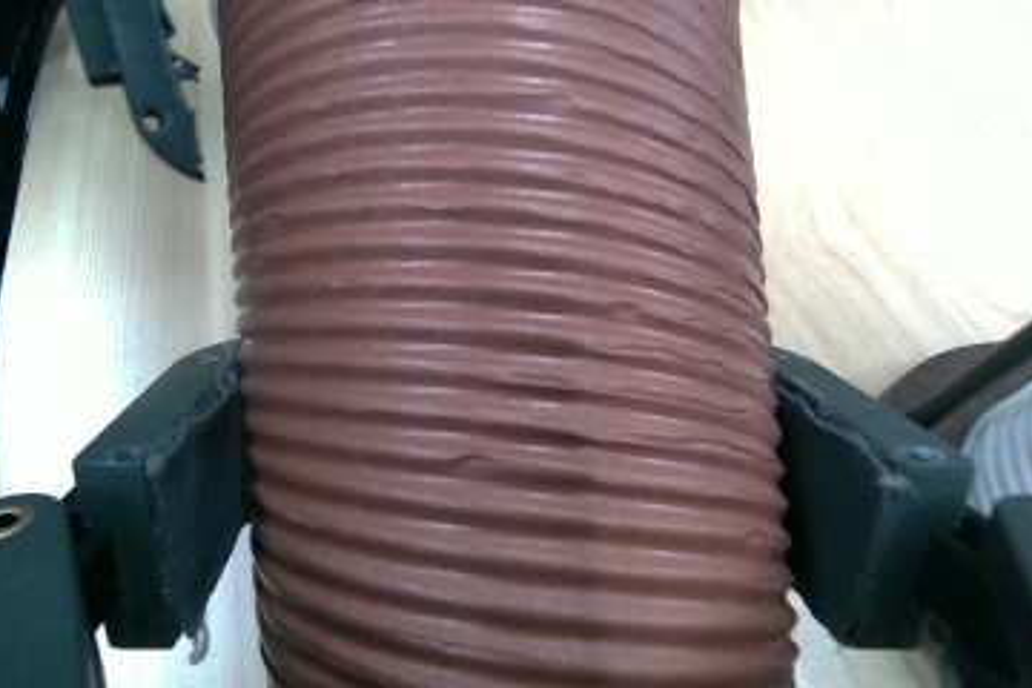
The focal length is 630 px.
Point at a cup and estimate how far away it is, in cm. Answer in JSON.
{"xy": [503, 345], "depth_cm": 5.9}
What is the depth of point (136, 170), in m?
0.265
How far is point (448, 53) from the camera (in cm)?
6.2
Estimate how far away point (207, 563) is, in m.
0.074
